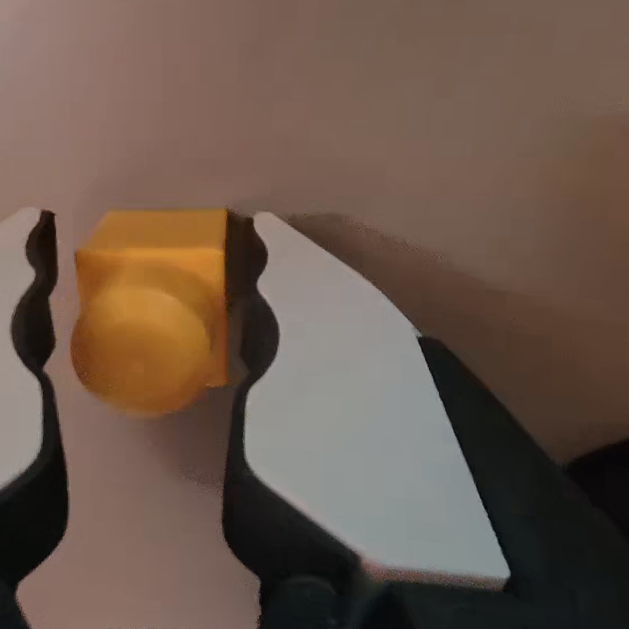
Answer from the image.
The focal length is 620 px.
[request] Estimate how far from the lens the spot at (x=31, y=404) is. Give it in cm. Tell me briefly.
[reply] The spot at (x=31, y=404) is at a depth of 7.4 centimeters.
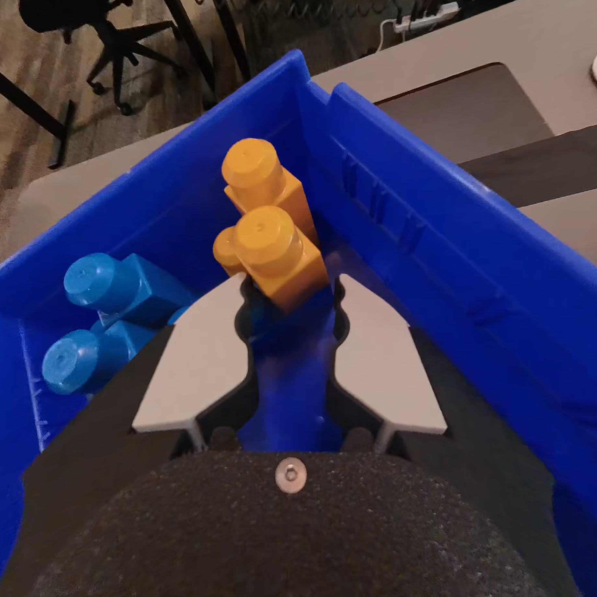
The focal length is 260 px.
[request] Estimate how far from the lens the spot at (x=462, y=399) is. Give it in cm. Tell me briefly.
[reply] The spot at (x=462, y=399) is at a depth of 6.9 centimeters.
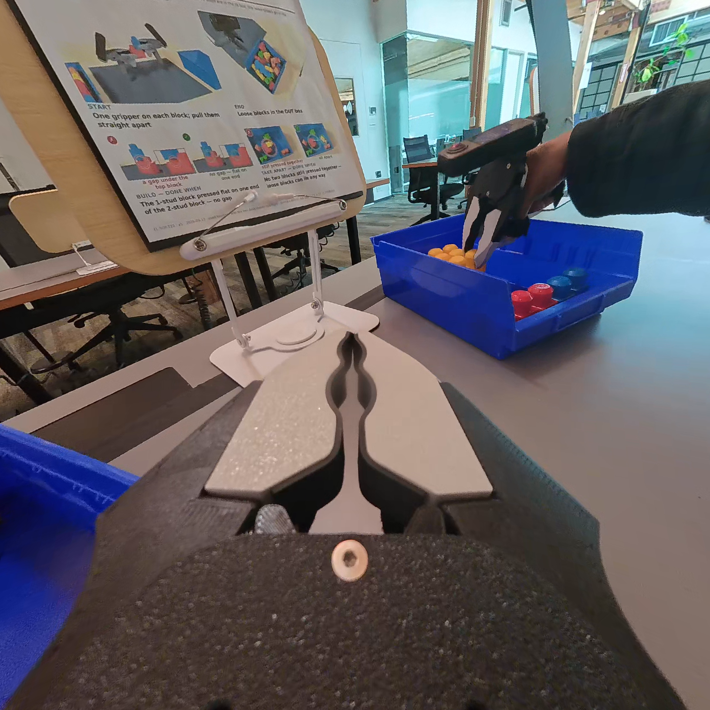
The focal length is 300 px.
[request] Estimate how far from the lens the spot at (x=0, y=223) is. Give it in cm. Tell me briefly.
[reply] The spot at (x=0, y=223) is at a depth of 163.9 centimeters.
